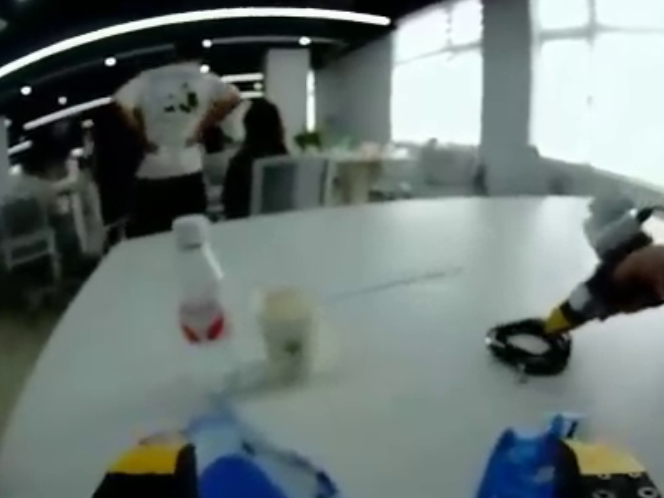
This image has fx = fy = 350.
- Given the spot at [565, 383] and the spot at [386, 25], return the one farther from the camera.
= spot at [386, 25]
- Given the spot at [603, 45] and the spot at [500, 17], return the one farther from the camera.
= spot at [500, 17]
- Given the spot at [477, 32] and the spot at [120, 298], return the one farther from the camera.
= spot at [477, 32]
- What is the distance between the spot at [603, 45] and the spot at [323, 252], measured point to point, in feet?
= 8.5
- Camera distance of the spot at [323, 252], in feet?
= 2.3
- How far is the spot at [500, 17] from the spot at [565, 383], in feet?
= 11.1
